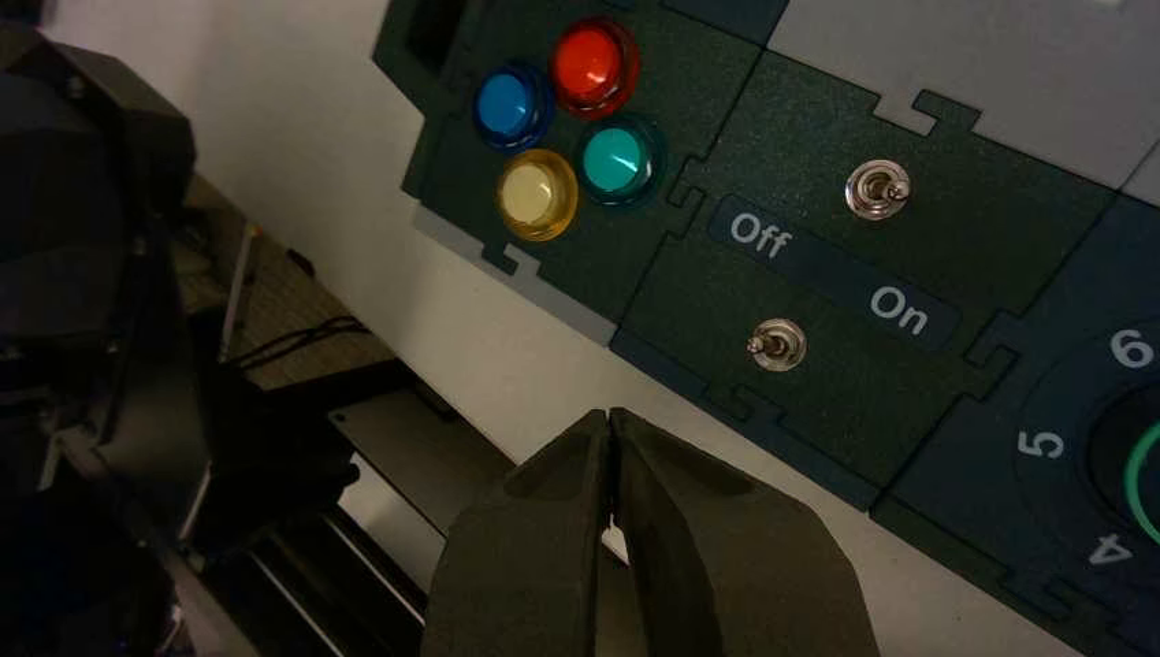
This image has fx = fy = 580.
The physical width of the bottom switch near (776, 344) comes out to 1.7 centimetres.
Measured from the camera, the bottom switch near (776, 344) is 18.5 centimetres away.
